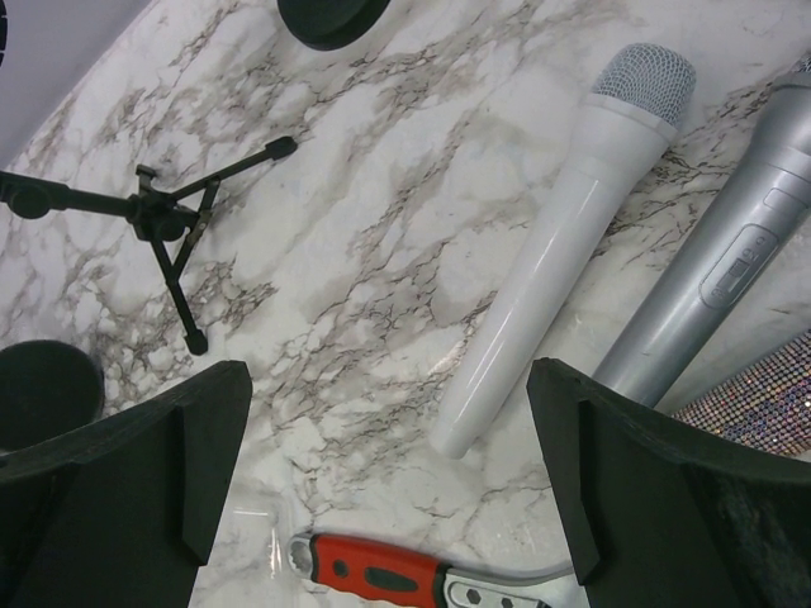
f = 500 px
Taken left-right from the claw, the silver microphone at 762,205 is located 152 millimeters right.
The side offset from the fingertips to the white microphone at 635,107 works out to 107 millimeters right.
Projected onto the approach axis, the distance from the fingertips to the stand at 159,221 comes to 211 millimeters.
In camera coordinates, the silver microphone at 762,205 has a depth of 202 millimeters.
